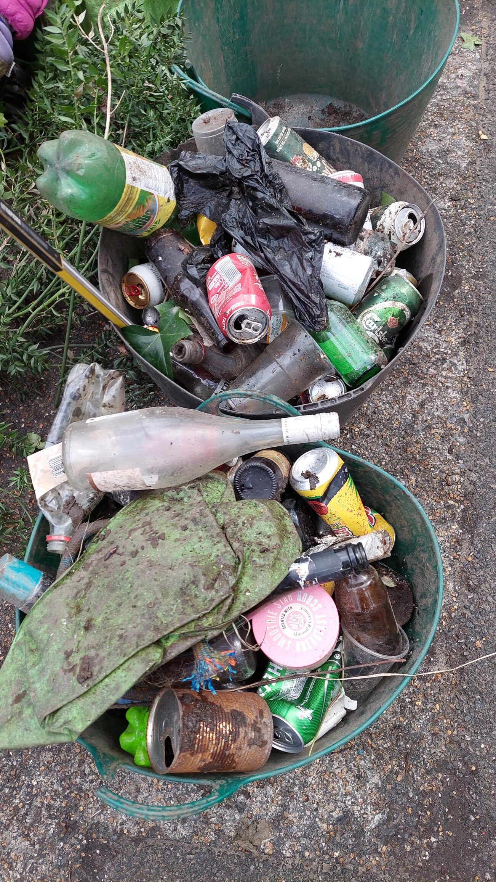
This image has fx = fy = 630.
Which is greater in size, the clear glass bottle located at (173, 445) or the rusty tin can located at (208, 732)? Format: JSON
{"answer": "clear glass bottle"}
Find the true width of the crumpled plastic bag located at (253, 218). (Unit: mm) Format: JSON
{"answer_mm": 155}
Is it the rusty tin can located at (208, 732) or the crumpled plastic bag located at (253, 218) that's farther from the camera? Format: JSON
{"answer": "crumpled plastic bag"}
Could you tell me the width of the clear glass bottle located at (173, 445), in mm? Format: JSON
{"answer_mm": 75}
gripper aperture needed for the rusty tin can located at (208, 732), in mm? Format: JSON
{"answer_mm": 74}
How far is the crumpled plastic bag located at (253, 218) away from the rusty tin can located at (208, 732), in mm? Format: JSON
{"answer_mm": 574}
